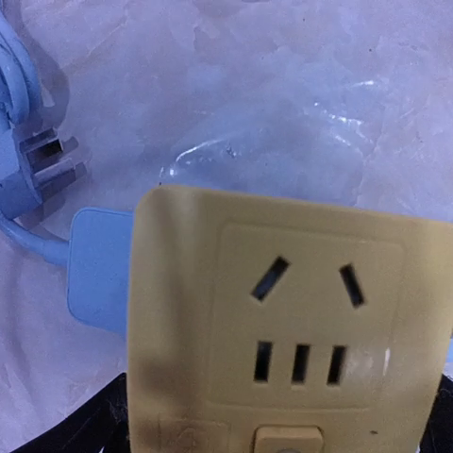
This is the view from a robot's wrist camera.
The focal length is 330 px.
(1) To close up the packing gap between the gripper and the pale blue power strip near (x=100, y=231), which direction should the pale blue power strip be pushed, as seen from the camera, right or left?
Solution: Right
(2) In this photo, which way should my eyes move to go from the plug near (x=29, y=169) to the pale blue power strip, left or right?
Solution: Right
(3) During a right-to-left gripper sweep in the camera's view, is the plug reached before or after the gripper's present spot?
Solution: After
